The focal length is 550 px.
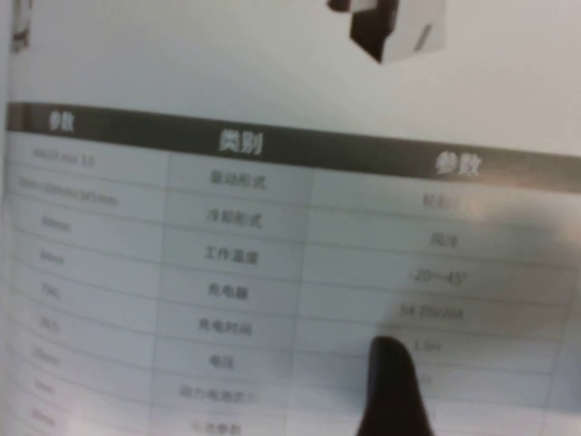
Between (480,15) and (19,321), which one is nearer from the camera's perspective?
(480,15)

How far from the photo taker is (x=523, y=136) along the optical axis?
0.385 ft

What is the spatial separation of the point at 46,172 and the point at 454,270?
0.103m

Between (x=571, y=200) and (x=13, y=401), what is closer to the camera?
(x=571, y=200)

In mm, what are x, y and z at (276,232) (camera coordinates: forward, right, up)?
(128, -3, -1)

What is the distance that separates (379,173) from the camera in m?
0.124

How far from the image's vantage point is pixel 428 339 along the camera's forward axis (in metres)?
0.124

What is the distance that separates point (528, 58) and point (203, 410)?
0.108 metres

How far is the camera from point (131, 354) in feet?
0.448

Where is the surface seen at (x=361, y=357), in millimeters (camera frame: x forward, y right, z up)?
(127, 17, -29)

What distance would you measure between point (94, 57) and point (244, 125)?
0.145 ft

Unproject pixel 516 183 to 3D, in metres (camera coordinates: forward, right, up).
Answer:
(0.118, 0.049, 0.010)

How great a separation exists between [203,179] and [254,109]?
0.067 feet

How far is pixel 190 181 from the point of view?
0.430ft

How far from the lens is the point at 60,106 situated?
14.0cm

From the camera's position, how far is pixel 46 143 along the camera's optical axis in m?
0.141

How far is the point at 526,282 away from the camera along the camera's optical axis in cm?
11.9

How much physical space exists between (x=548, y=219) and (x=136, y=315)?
0.097 metres

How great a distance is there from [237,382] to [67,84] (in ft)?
0.282

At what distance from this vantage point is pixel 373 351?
0.110 meters
